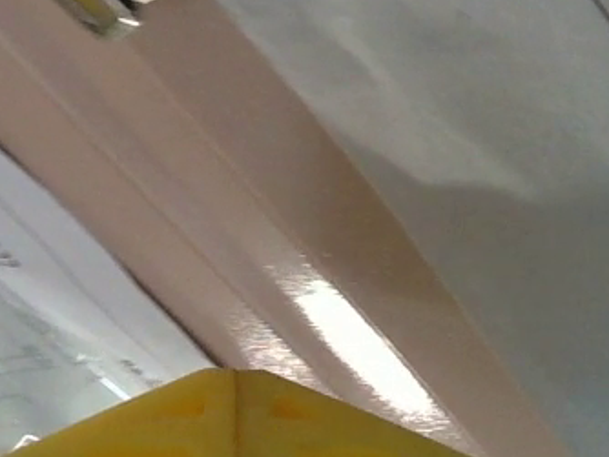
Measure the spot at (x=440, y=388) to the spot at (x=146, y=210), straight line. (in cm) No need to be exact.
around 5 centimetres

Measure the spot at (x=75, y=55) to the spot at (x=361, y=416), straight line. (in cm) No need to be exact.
around 6 centimetres

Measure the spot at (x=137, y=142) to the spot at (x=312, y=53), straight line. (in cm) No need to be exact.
around 3 centimetres

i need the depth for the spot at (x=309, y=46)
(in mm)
around 73 millimetres

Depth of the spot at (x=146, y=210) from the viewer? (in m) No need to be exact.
around 0.11 metres

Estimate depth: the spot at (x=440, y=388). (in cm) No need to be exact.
around 11 centimetres

